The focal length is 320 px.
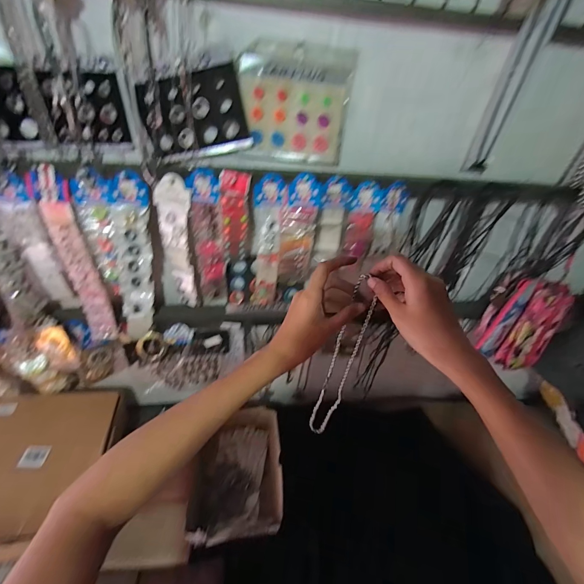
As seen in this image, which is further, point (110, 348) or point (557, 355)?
point (557, 355)

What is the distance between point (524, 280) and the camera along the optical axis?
0.589 metres

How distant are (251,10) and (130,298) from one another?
0.442 metres

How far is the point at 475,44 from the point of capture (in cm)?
42.4

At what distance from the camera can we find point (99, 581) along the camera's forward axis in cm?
54.5

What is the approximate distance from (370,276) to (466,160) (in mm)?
319

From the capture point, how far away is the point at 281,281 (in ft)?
1.865

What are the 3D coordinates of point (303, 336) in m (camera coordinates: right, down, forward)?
(0.012, 0.048, 0.346)

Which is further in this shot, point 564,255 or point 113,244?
point 564,255

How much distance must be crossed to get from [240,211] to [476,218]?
1.245 feet

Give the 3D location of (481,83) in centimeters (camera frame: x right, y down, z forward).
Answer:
(26.7, -29.4, 45.1)

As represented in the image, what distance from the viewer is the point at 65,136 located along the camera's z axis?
1.385ft

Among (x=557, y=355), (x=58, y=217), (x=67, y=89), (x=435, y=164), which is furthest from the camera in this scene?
(x=557, y=355)

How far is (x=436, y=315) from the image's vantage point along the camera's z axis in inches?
11.50

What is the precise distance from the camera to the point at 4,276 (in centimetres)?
47.7

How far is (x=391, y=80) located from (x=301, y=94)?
0.129 meters

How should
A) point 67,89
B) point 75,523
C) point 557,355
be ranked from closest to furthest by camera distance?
point 75,523 < point 67,89 < point 557,355

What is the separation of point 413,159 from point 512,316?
1.147 ft

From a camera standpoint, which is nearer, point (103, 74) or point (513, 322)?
point (103, 74)

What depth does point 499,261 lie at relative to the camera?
66.8 centimetres

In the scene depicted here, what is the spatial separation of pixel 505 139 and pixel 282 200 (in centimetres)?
34.4

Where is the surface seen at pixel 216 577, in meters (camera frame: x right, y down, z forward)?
(-0.134, 0.509, 0.579)

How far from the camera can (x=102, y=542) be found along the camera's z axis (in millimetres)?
248
